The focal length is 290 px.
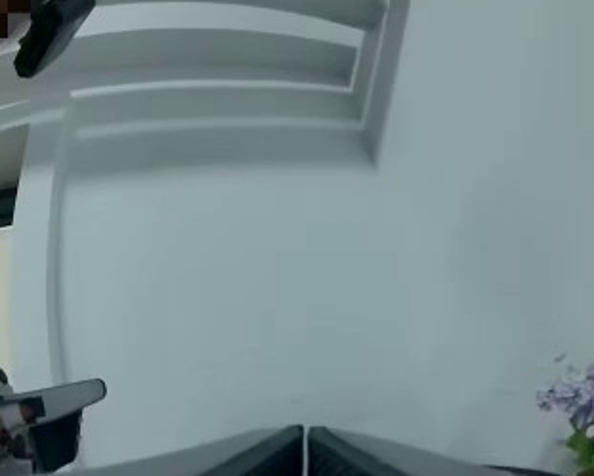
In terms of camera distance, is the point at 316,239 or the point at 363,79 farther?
the point at 363,79

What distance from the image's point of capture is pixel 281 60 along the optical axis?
0.985 metres

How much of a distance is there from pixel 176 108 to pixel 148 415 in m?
0.861

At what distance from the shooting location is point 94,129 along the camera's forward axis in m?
0.755

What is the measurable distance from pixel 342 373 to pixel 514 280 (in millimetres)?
463

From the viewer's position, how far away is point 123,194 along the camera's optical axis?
27.95 inches

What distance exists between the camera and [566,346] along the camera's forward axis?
35.9 cm

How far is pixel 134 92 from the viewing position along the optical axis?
0.834 m

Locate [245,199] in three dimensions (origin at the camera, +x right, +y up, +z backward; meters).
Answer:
(-0.141, 0.106, -0.792)

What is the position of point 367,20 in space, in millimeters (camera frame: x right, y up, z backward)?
(222, 725, -842)

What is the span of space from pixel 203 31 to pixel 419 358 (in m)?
1.203

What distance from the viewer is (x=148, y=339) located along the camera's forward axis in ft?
1.975

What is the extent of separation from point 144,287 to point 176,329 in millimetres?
129

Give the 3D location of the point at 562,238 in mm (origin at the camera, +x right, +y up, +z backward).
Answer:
(446, 16, -382)

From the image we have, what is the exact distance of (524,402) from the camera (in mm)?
427

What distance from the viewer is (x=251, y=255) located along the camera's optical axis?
73.9 centimetres

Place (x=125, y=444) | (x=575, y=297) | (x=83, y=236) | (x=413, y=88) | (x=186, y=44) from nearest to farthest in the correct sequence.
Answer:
(x=575, y=297)
(x=125, y=444)
(x=83, y=236)
(x=413, y=88)
(x=186, y=44)

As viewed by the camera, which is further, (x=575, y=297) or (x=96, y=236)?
(x=96, y=236)

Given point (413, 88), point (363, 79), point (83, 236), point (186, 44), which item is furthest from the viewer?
point (363, 79)

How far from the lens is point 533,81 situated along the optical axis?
40.5 cm

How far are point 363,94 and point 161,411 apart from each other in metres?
1.143

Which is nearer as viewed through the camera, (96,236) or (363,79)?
(96,236)

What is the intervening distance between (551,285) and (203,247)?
2.475ft
